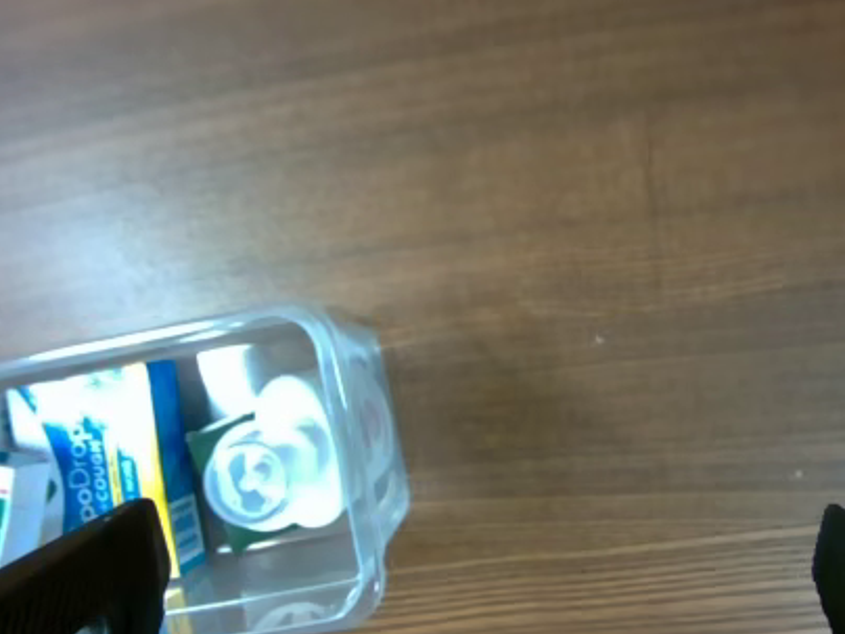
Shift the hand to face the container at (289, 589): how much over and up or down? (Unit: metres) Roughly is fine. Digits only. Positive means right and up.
(-0.12, -0.23)
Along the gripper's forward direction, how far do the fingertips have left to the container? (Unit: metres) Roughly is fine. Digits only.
0.19
